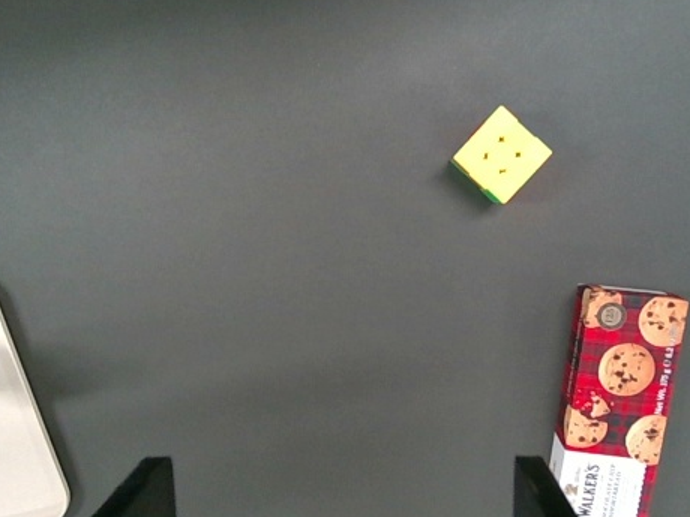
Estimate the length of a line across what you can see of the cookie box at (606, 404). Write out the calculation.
Physical span ≈ 9.1 cm
Edges: (562, 397), (668, 416)
Span in pixels = √((668 - 562)² + (416 - 397)²) = 108 px
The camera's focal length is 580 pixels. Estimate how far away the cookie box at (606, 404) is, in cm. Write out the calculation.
Distance = focal length × physical span / span in pixels = 580 × 9.1 / 108 = 48.9 cm
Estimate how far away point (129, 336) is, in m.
0.56
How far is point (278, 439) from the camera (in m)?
0.57
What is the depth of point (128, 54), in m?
0.52
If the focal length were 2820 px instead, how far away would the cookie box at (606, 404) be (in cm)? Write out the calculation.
Distance = focal length × physical span / span in pixels = 2820 × 9.1 / 108 = 237.6 cm
